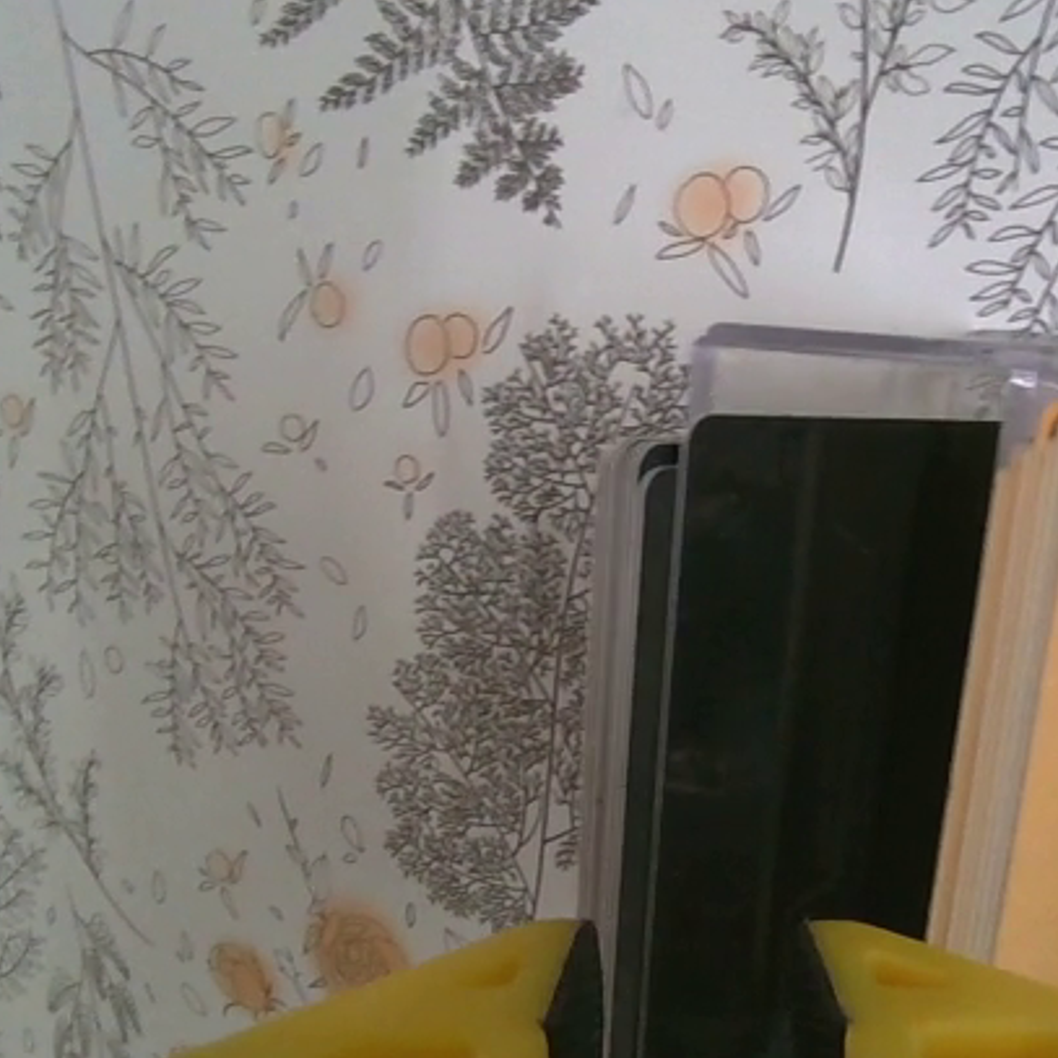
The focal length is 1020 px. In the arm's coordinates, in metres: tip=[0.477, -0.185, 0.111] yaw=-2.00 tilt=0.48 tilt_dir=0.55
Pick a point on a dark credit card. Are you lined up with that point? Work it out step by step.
Dark credit card: pixel (838, 726)
Where the gripper would land: (772, 867)
Offset right in the image ≈ 0.005 m
Offset up in the image ≈ 0.015 m
Image right, in the arm's axes = (cos(yaw), sin(yaw)) = (cos(-2.00), sin(-2.00)) = (-0.416, -0.909)
Image up, in the arm's axes = (-sin(yaw), cos(yaw)) = (0.909, -0.416)
Move = offset right · image right + offset up · image up = 0.005 · (-0.416, -0.909) + 0.015 · (0.909, -0.416) = (0.012, -0.011) m
Target = tip + move = (0.477, -0.185) + (0.012, -0.011) = (0.489, -0.196) m
Length of the move = √(0.012² + (-0.011)²) = 0.016 m
Lined up (within 0.02 m)? 0.016 < 0.02, so yes
